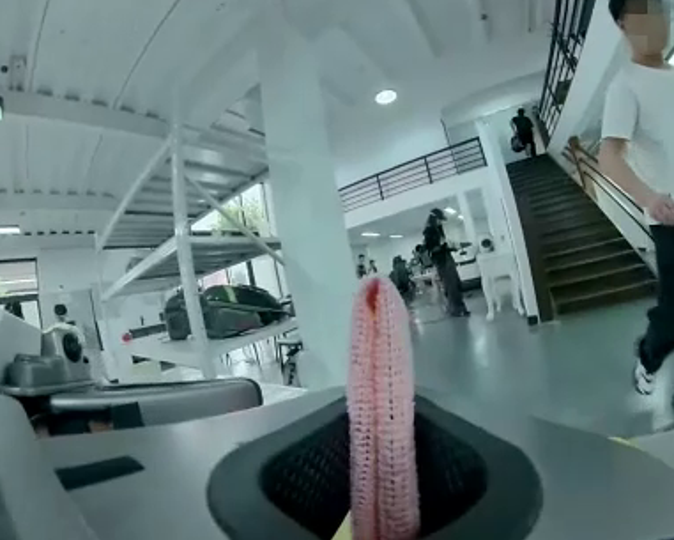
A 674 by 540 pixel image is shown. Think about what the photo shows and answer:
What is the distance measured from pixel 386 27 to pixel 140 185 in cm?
475.6

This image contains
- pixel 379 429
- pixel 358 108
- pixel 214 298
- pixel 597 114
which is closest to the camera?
pixel 379 429

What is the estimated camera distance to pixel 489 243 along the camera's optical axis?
3663mm

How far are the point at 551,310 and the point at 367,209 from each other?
17.207 feet

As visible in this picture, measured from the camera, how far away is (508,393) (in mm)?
1264

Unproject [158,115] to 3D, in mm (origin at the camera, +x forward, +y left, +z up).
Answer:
(2000, 1609, 1305)

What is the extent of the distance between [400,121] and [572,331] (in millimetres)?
5915

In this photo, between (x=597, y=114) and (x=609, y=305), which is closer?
(x=609, y=305)

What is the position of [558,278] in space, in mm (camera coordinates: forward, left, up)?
(2180, -2232, -112)

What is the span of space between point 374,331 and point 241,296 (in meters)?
1.238

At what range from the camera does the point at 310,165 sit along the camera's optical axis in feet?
3.907

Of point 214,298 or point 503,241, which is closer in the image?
point 214,298

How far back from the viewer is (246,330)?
1177 millimetres

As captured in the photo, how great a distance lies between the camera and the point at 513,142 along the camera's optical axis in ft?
14.317

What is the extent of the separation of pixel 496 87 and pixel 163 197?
20.187 feet

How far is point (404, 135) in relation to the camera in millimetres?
5868

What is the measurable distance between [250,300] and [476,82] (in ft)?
19.901

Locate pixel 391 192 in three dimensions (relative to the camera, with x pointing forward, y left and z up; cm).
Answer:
(630.5, -131.2, 191.3)

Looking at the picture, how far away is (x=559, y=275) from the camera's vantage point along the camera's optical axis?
2.189 metres

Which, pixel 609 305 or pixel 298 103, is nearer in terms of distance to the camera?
pixel 298 103

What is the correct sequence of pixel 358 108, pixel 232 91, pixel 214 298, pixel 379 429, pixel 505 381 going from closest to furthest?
pixel 379 429
pixel 214 298
pixel 505 381
pixel 232 91
pixel 358 108

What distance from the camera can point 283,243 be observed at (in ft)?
4.012

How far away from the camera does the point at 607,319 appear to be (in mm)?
1495
